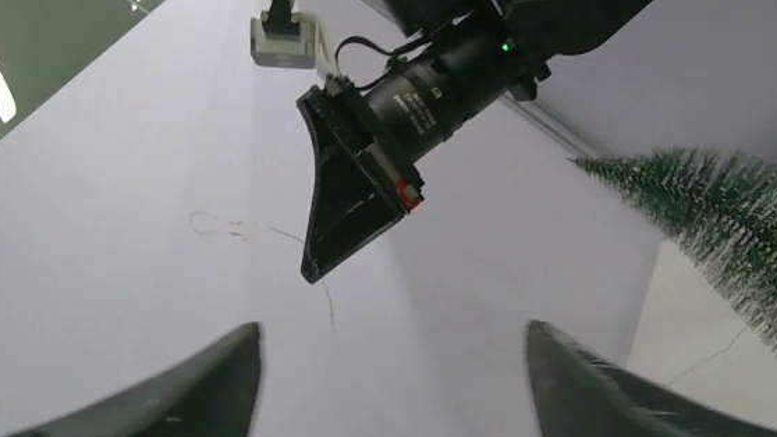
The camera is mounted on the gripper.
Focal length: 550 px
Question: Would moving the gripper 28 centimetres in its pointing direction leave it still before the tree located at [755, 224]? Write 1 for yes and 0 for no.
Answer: 0

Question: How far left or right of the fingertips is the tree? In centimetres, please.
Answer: right: 24.3 centimetres

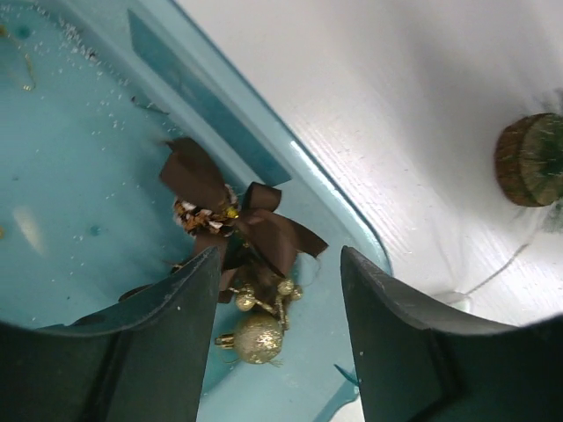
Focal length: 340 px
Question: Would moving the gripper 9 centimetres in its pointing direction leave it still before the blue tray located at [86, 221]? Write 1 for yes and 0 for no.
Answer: 0

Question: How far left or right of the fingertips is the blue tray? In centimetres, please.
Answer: left: 13.4 centimetres

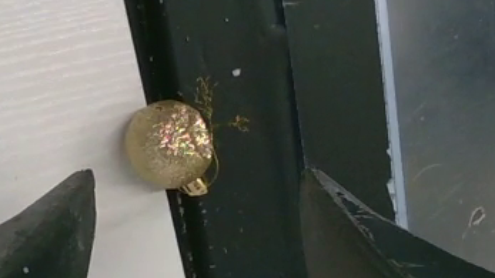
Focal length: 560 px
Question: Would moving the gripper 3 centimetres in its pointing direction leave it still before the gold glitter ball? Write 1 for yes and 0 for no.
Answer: 1

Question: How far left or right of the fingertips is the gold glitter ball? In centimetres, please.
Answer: left: 1.3 centimetres

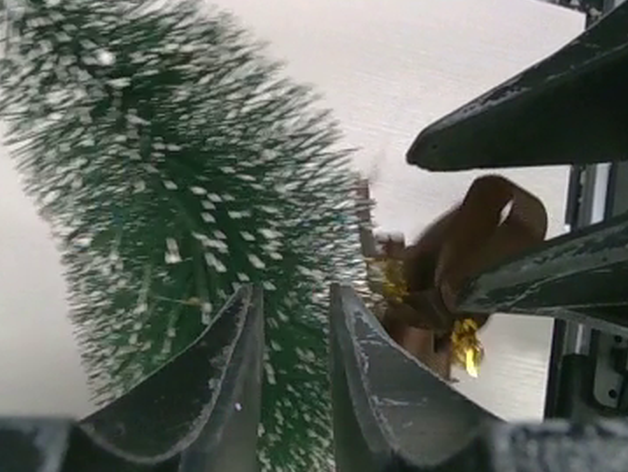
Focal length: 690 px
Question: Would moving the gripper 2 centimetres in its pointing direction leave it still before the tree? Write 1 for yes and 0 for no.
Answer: 1

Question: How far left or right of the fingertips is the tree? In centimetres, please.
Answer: left: 2.7 centimetres

